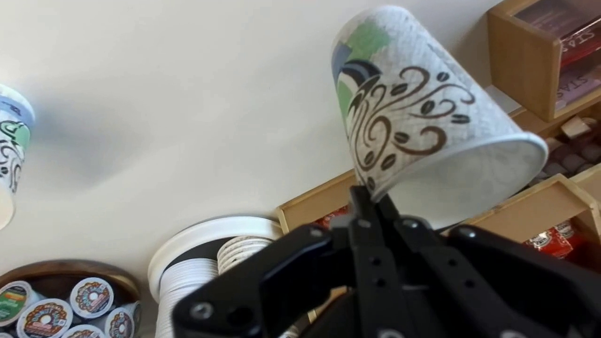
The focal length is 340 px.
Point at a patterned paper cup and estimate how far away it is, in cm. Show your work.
Pixel: (418, 121)
Edge pixels: (361, 183), (466, 73)
Apparent size = √((466 − 361)² + (183 − 73)²) = 152 px
Actual size ≈ 6.5 cm
Distance = focal length × actual size / apparent size = 340 × 6.5 / 152 = 14.5 cm
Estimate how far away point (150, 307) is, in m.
0.559
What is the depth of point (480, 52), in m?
0.408
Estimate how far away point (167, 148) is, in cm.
38.3
